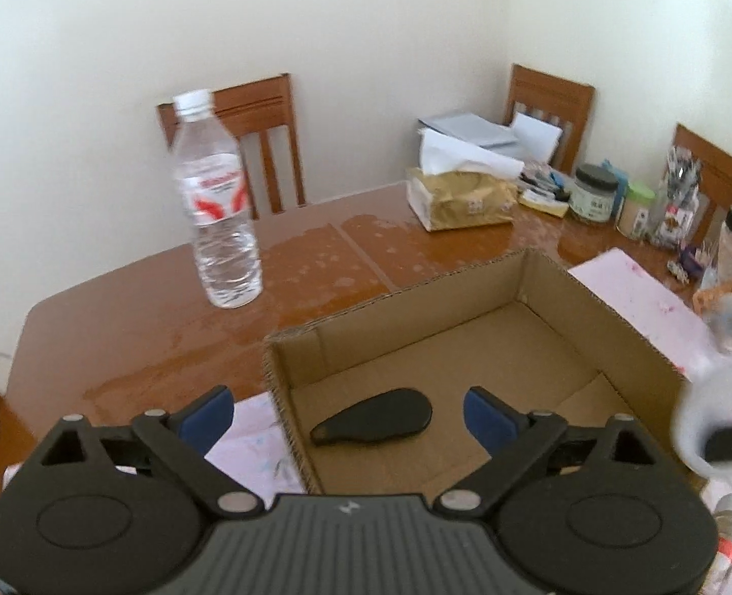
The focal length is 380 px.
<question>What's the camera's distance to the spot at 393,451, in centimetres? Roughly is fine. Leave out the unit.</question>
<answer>24</answer>
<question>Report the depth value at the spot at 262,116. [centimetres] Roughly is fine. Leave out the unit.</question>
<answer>95</answer>
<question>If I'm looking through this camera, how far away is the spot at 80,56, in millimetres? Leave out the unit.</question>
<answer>622</answer>
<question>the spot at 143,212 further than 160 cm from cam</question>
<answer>nope</answer>
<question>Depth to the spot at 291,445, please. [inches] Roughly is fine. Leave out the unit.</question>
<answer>7</answer>
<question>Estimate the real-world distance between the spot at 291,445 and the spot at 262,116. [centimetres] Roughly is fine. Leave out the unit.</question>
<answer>99</answer>
